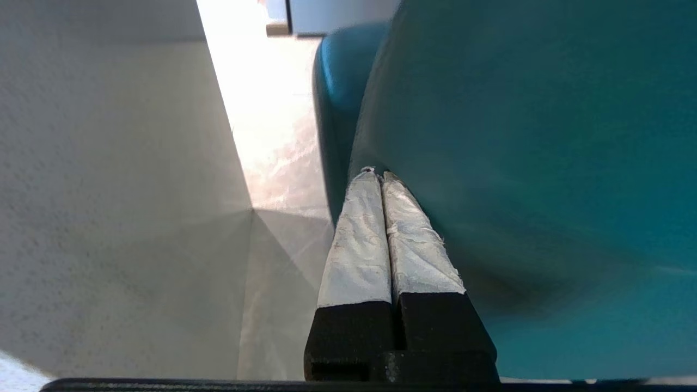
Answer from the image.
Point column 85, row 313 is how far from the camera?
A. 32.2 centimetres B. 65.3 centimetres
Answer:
A.
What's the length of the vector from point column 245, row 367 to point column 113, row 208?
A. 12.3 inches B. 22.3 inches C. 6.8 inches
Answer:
B.
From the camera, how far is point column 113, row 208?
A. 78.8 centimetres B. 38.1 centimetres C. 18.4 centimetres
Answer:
B.
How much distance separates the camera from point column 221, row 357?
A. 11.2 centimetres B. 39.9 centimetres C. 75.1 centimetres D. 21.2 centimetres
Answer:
C.
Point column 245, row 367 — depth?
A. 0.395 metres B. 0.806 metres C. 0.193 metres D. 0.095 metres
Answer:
B.
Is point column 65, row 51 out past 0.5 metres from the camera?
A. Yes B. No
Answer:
B.
